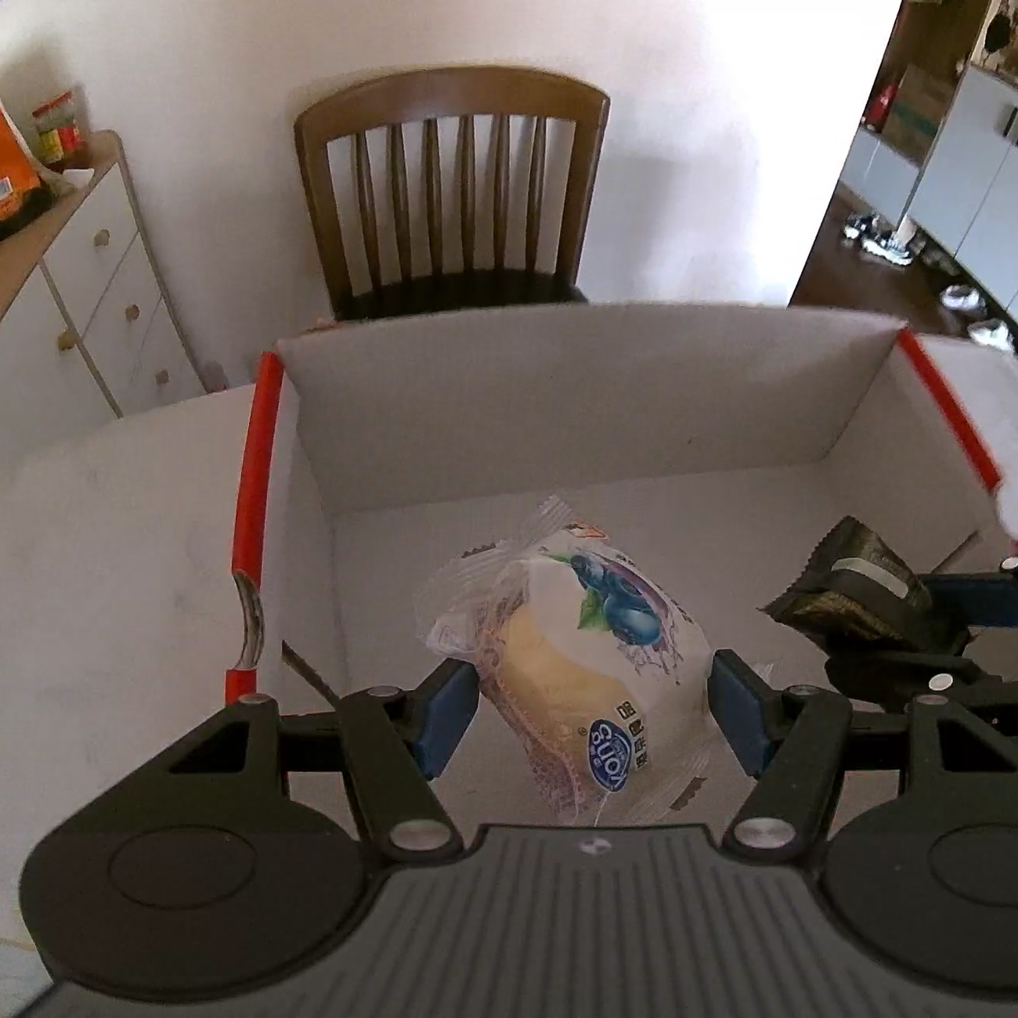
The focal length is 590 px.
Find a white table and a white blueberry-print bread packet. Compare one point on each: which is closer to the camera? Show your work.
White table: at (106, 564), depth ≈ 23.3 cm
White blueberry-print bread packet: at (592, 651), depth ≈ 13.3 cm
Depths: 13.3 < 23.3
Closer to the camera: white blueberry-print bread packet
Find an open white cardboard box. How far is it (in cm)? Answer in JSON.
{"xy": [584, 408], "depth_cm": 24.8}
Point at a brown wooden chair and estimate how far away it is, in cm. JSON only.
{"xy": [467, 196], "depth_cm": 81.1}
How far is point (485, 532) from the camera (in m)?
0.276
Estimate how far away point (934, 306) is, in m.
1.955
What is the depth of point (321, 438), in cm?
22.1
